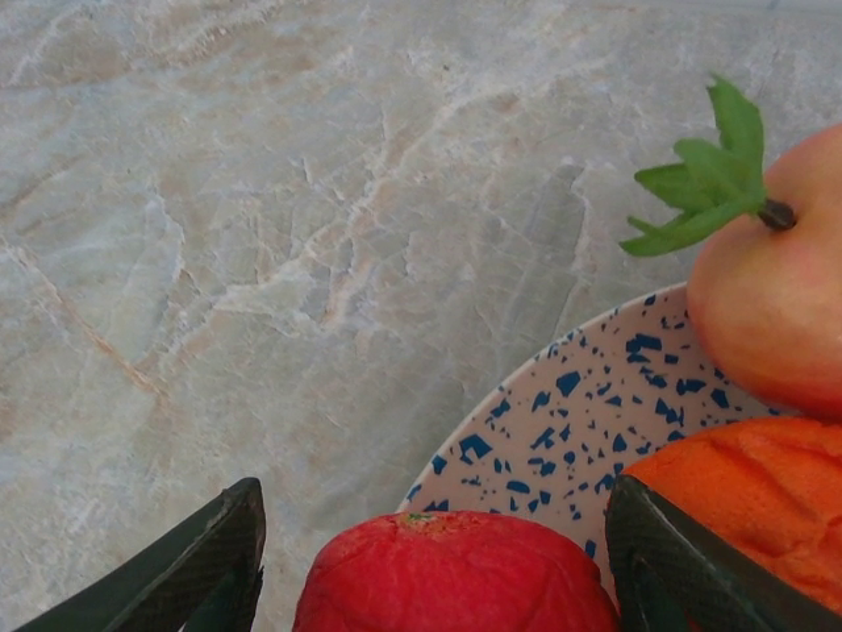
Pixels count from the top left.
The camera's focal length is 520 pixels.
**If the camera image were accidentally flipped horizontally once, which side of the gripper would the orange fruit at (737, 500) be on, left or right?**
Left.

**To stop the orange fruit at (737, 500) from being pushed sideways into the red fruit at (454, 573), which side of the orange fruit at (737, 500) should a stopper go on, right or left, as the camera sees it?**
Left.

**If a robot correctly reported which side of the red fruit at (454, 573) the peach-coloured fruit at (776, 290) is on, what did it report, left or right?**
Right.

